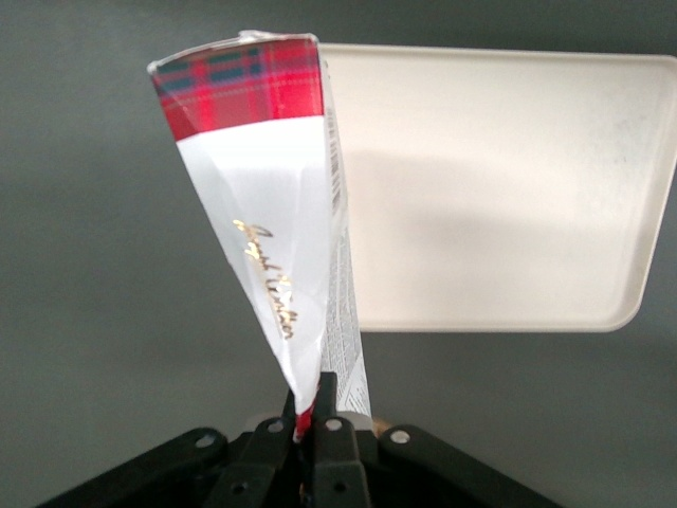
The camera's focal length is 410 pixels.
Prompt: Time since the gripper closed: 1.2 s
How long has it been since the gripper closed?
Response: It has been 1.2 s since the gripper closed.

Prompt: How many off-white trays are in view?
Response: There is one off-white tray.

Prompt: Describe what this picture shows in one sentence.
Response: A black gripper holds a white package with a red plaid end and gold script lettering, beside an empty off-white tray on a dark grey surface.

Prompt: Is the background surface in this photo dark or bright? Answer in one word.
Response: Dark

Prompt: What's the z-distance of the red cookie box seen at <269, 212> from the camera? Give it in mm.
Response: 117 mm or so.

Prompt: From the spot at pixel <162, 197>, how far is the red cookie box seen at <269, 212>? Give it in mm.
Response: Roughly 318 mm in a straight line.

